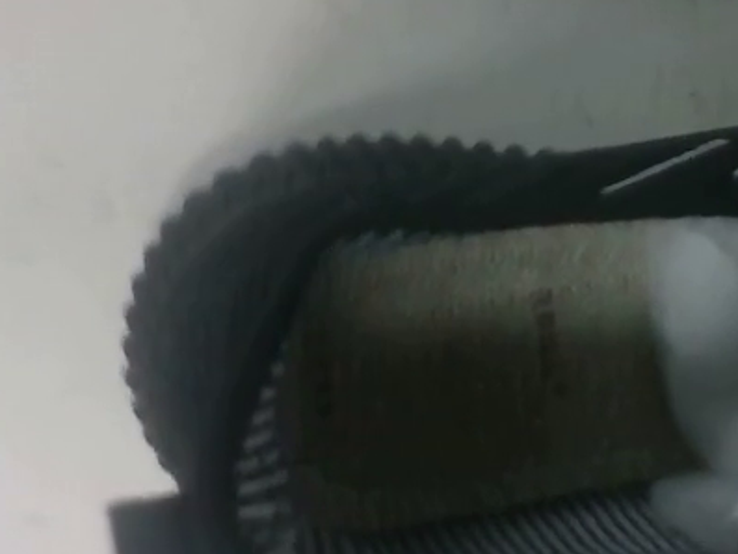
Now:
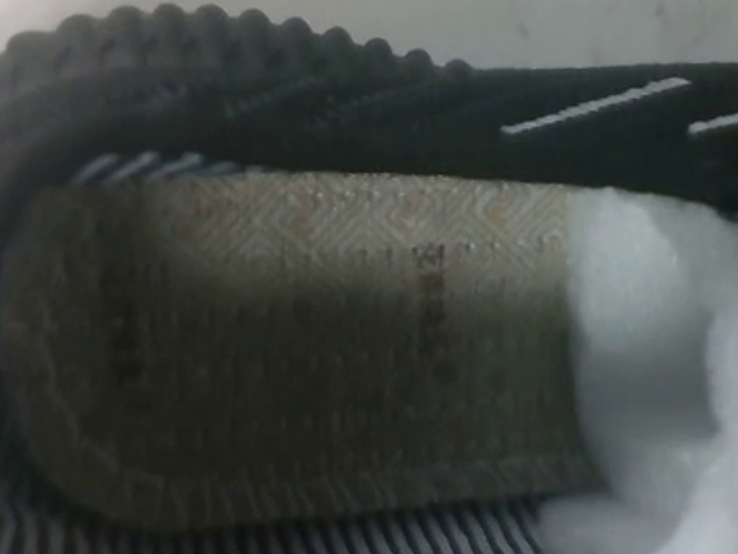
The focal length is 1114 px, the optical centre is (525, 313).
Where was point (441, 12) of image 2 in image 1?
[525, 116]
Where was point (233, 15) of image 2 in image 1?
[373, 140]
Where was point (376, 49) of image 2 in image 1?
[482, 149]
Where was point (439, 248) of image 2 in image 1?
[548, 292]
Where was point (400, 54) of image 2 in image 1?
[500, 151]
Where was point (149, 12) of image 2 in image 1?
[313, 145]
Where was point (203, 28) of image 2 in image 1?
[355, 151]
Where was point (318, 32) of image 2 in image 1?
[438, 143]
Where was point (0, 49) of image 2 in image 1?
[203, 185]
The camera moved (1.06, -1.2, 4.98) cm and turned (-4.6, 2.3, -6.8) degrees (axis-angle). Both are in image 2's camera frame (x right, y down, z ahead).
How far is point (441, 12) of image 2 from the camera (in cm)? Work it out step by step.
In image 1: (525, 116)
Lens distortion: small
With the camera's turn undone = (525, 116) rotated by (4.6, -2.3, 6.8) degrees = (509, 21)
Disparity in x = 509 − 441 = 68 px
Pixels from centre = 509 − 525 = -16 px
Depth = (focal length × move right − pixels from centre × move ahead) / disparity = (1114 × 1.06 − (-16) × 4.98) / 68 = (1180.84 − (-79.68)) / 68 = 1260.52 / 68 = 18.5 cm
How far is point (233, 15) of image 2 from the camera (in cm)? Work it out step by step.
In image 1: (373, 140)
Lens distortion: small
With the camera's turn undone = (373, 140) rotated by (4.6, -2.3, 6.8) degrees = (352, 26)
Disparity in x = 352 − 233 = 119 px
Pixels from centre = 352 − 525 = -173 px
Depth = (focal length × move right − pixels from centre × move ahead) / disparity = (1114 × 1.06 − (-173) × 4.98) / 119 = (1180.84 − (-861.54)) / 119 = 2042.38 / 119 = 17.2 cm
